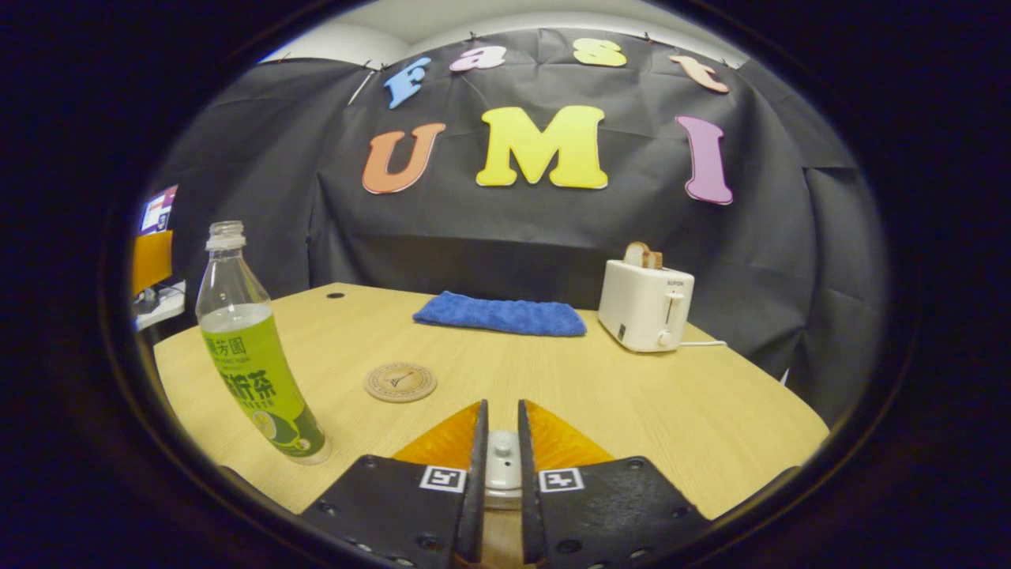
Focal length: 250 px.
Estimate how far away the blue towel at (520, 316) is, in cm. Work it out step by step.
Actual span ≈ 35.9 cm
Endpoints: (423, 307), (584, 322)
Apparent span = √((584 - 423)² + (322 - 307)²) = 162 px
Distance = focal length · actual span / apparent span = 250 · 35.9 / 162 = 55.4 cm
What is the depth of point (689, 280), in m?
0.359
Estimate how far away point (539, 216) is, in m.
0.626
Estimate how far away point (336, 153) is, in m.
0.729
